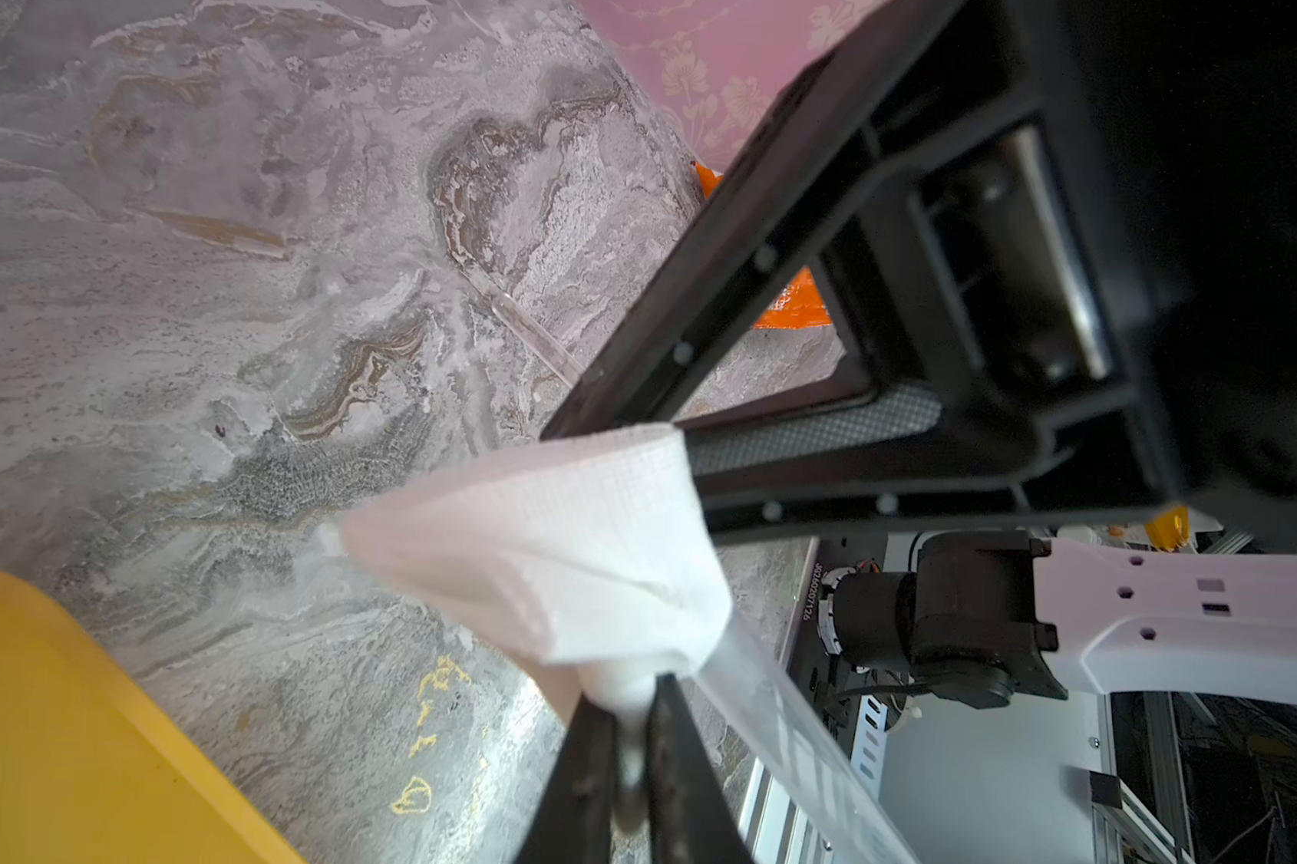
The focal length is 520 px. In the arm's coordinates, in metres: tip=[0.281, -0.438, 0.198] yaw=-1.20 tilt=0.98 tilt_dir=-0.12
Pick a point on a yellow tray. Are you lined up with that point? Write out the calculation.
Yellow tray: pixel (52, 773)
Where the gripper would land if lowered straight down: (401, 640)
Offset right in the image ≈ -0.102 m
Offset up in the image ≈ -0.033 m
Image right, in the arm's axes = (cos(yaw), sin(yaw)) = (cos(-1.20), sin(-1.20)) = (0.362, -0.932)
Image up, in the arm's axes = (-sin(yaw), cos(yaw)) = (0.932, 0.362)
Move = offset right × image right + offset up × image up = -0.102 × (0.362, -0.932) + (-0.033) × (0.932, 0.362) = (-0.068, 0.083) m
New position = tip + move = (0.281, -0.438) + (-0.068, 0.083) = (0.213, -0.355) m
Length of the move = √((-0.068)² + 0.083²) = 0.107 m
Lined up (within 0.02 m)? 0.107 ≥ 0.02, so no
